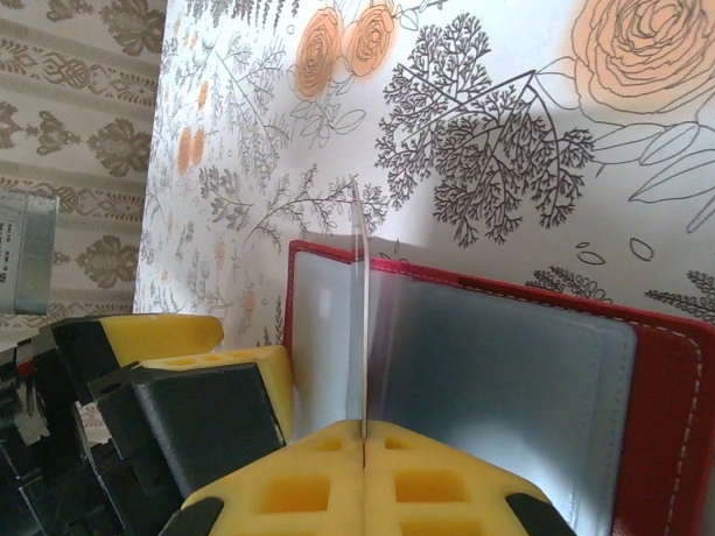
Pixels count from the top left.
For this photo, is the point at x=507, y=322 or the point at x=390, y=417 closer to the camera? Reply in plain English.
Out of the point at x=507, y=322 and the point at x=390, y=417, closest to the camera is the point at x=507, y=322.
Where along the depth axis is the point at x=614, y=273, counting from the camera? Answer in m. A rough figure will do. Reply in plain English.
Judging by eye, the point at x=614, y=273 is 0.09 metres from the camera.
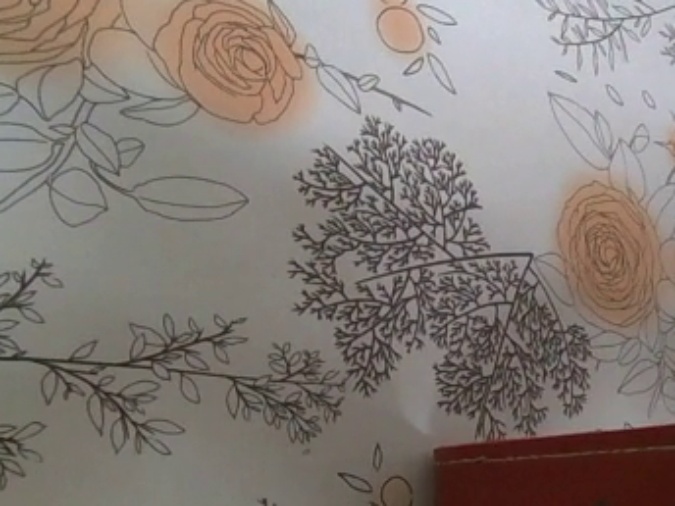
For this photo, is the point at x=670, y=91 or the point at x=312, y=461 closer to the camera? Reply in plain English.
Out of the point at x=670, y=91 and the point at x=312, y=461, closest to the camera is the point at x=312, y=461.
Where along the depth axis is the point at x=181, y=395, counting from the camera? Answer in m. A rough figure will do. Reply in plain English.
Judging by eye, the point at x=181, y=395 is 0.13 metres from the camera.
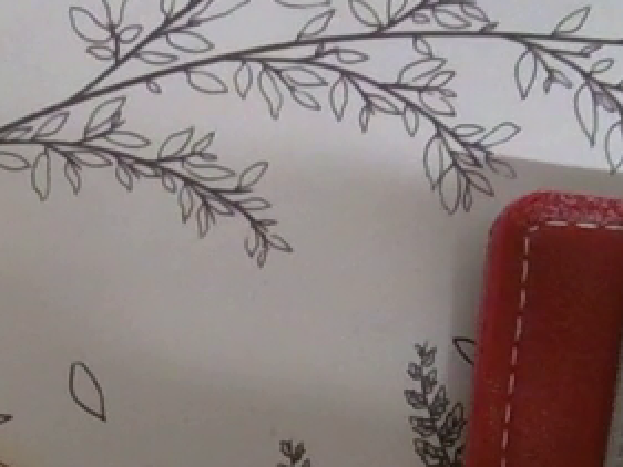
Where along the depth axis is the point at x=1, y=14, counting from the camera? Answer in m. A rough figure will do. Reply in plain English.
Judging by eye, the point at x=1, y=14 is 0.09 metres from the camera.
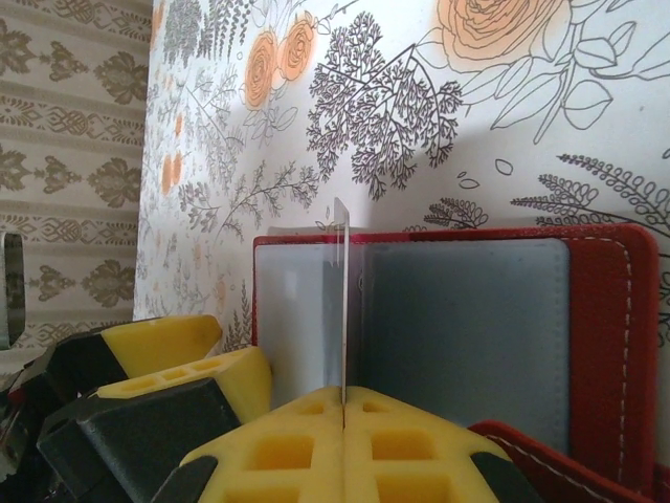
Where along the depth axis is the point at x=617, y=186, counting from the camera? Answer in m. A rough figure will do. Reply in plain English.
Judging by eye, the point at x=617, y=186 is 0.08 metres from the camera.
